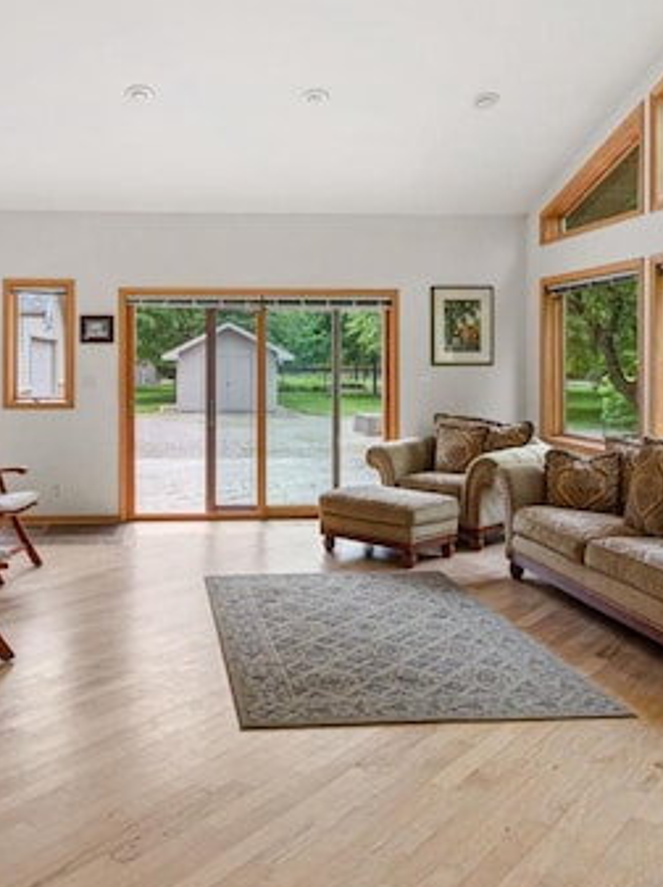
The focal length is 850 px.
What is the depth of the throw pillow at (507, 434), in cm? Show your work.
Edge pixels: (485, 437), (535, 435)
True size ≈ 36.8 cm
Apparent size = sqrt((535 - 485)^2 + (437 - 435)^2) = 50 px
Distance = focal length * true size / apparent size = 850 * 36.8 / 50 = 625.6 cm
